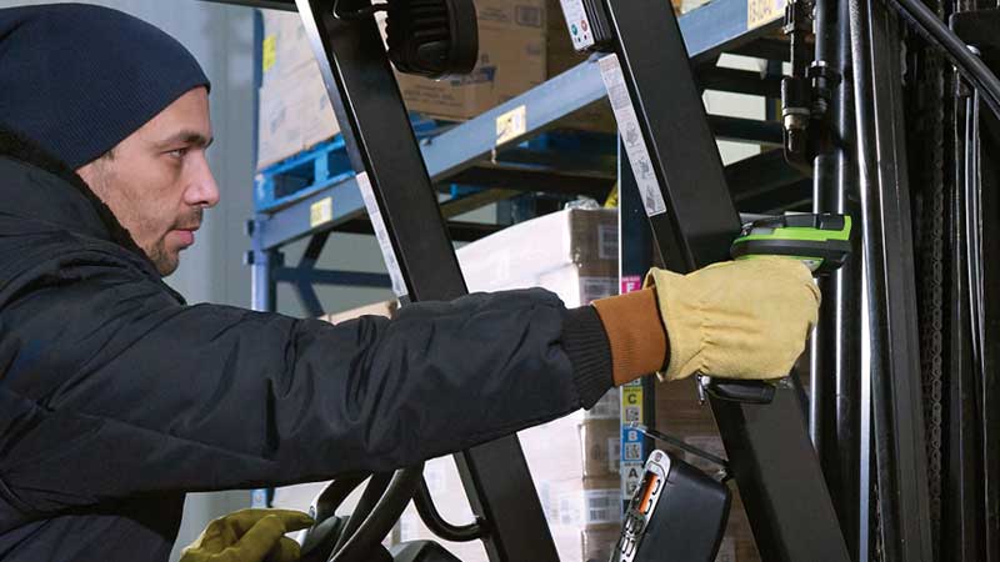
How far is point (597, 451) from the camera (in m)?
3.123
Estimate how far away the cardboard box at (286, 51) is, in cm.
548.4
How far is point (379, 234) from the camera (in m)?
2.139
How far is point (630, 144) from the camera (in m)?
1.613
